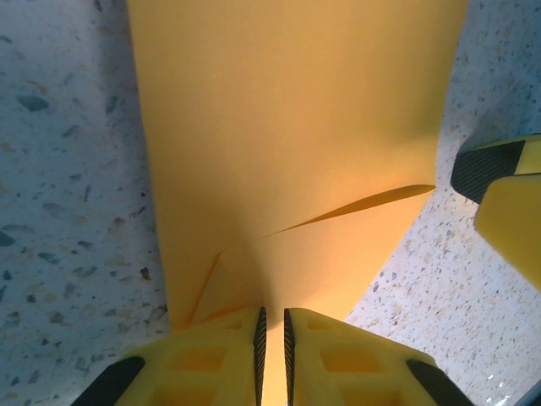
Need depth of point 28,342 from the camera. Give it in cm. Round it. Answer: Roughly 7 centimeters
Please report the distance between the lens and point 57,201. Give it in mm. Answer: Roughly 65 millimeters
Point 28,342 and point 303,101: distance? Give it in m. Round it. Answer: Roughly 0.08 meters
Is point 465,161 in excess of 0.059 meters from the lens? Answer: Yes
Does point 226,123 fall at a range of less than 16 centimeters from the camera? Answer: Yes
